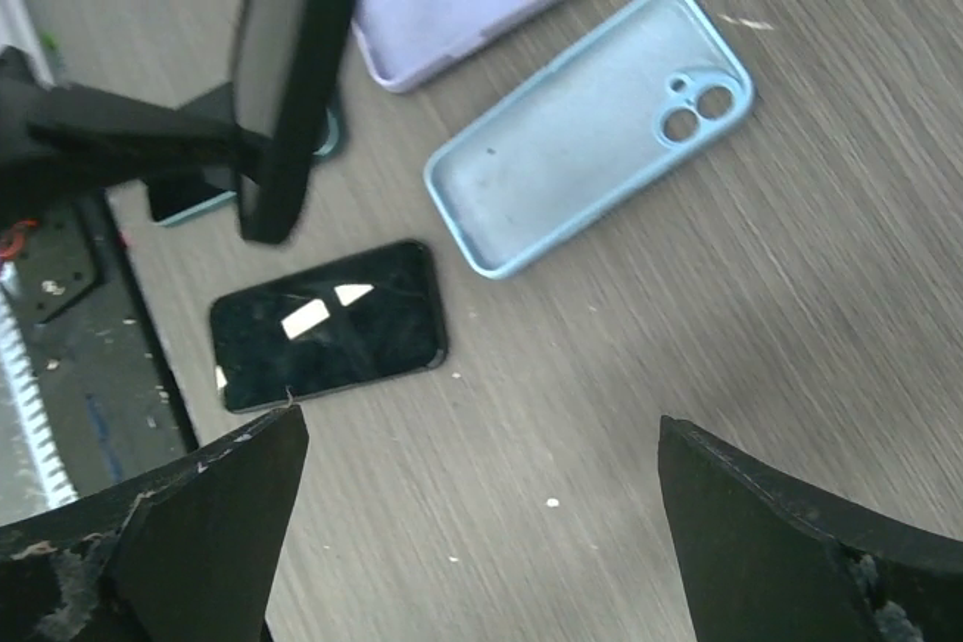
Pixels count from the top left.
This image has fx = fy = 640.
will need to grip the dark phone at (x=329, y=330), how wide is it
Measure in inches.
Answer:
2.7
So how far away from us is the phone case at (x=572, y=143) in this picture in inches?
Answer:
12.3
